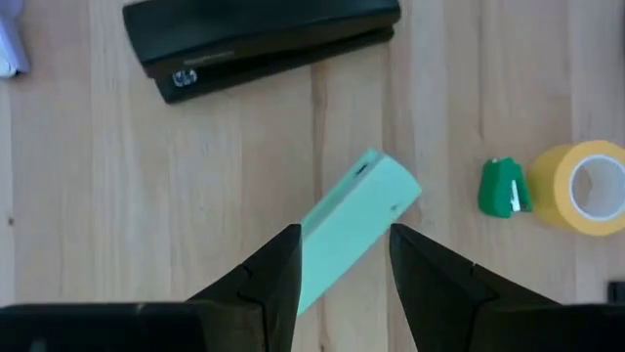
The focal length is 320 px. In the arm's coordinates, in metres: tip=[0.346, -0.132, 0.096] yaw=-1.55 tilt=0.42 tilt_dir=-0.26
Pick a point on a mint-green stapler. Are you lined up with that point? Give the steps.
Mint-green stapler: pixel (356, 220)
Where the gripper would land: (322, 222)
Gap right in the picture ≈ 0.017 m
Gap up in the picture ≈ 0.002 m
Picture right, in the arm's axes = (cos(yaw), sin(yaw)) = (cos(-1.55), sin(-1.55)) = (0.021, -1.000)
Picture up, in the arm's axes = (-sin(yaw), cos(yaw)) = (1.000, 0.021)
Move = gap right * picture right + gap up * picture up = 0.017 * (0.021, -1.000) + 0.002 * (1.000, 0.021) = (0.002, -0.017) m
Goal = tip + move = (0.346, -0.132) + (0.002, -0.017) = (0.348, -0.149) m
Distance to move = sqrt(0.002^2 + (-0.017)^2) = 0.017 m
Lined up (within 0.02 m)? 0.017 < 0.02, so yes
